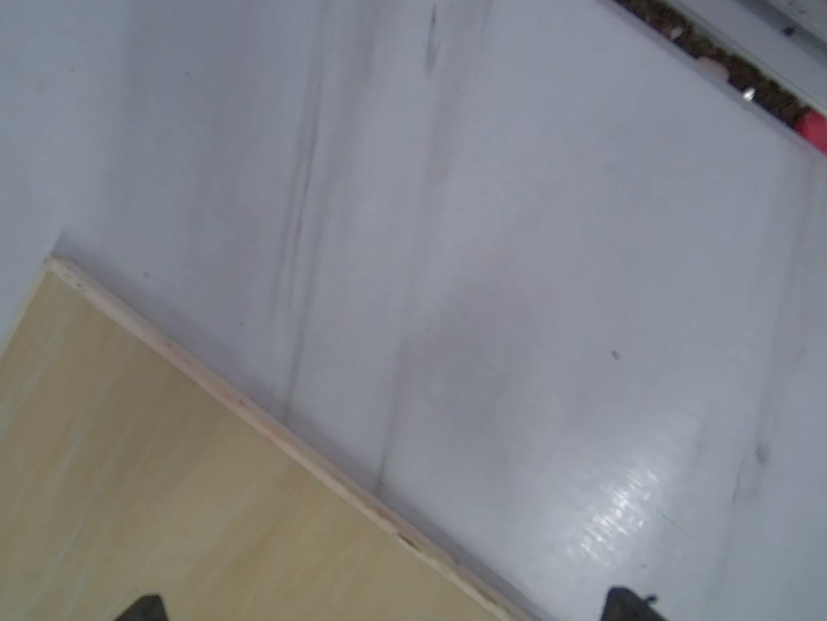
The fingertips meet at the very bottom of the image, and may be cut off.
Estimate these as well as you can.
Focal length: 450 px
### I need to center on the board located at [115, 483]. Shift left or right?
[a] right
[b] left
[b] left

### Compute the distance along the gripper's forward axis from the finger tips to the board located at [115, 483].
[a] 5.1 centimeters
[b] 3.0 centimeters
[a] 5.1 centimeters

